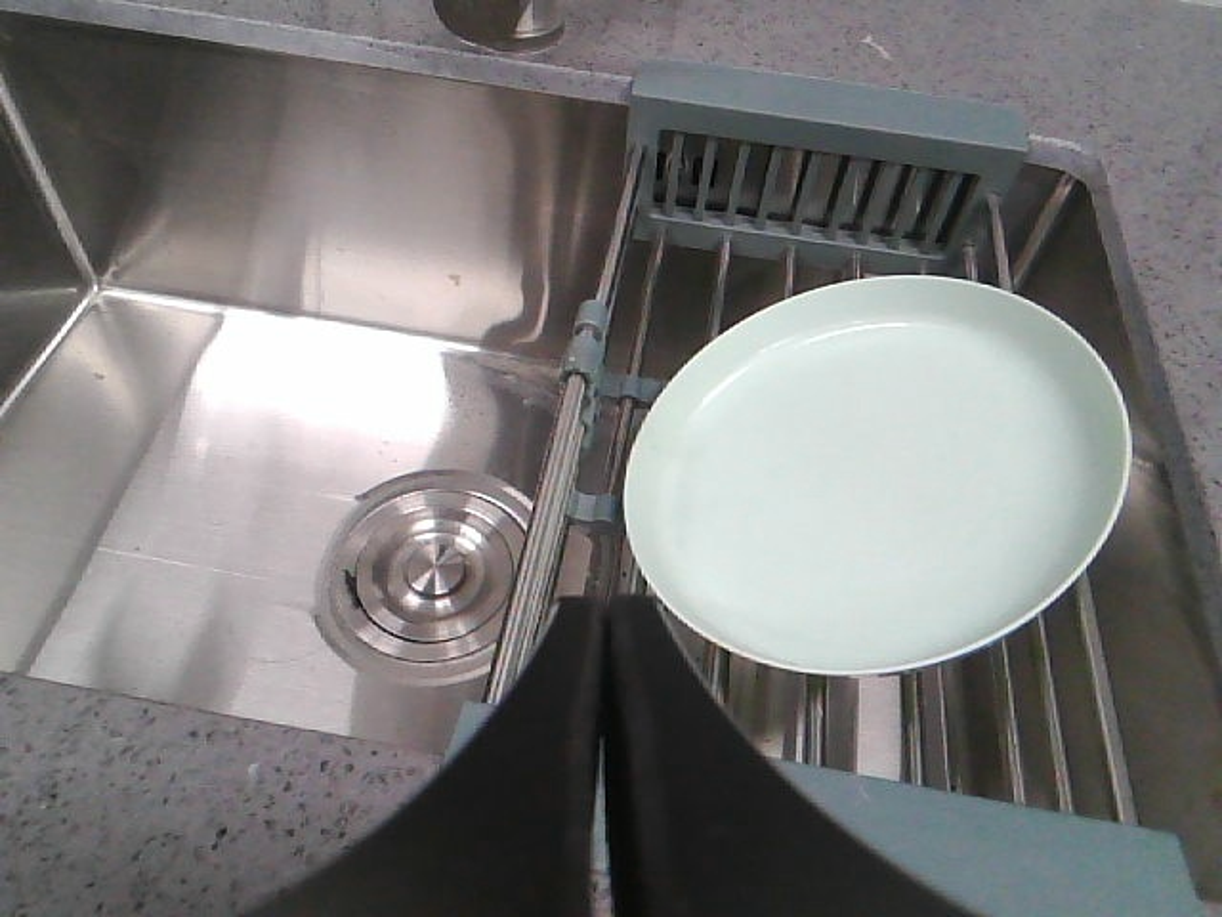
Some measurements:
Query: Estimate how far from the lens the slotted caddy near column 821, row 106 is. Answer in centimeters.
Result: 46.9 centimeters
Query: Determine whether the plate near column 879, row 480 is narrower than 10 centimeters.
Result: no
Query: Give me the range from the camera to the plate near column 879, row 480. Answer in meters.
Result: 0.373 meters
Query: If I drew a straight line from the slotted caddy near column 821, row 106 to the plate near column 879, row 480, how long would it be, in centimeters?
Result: 20.4 centimeters
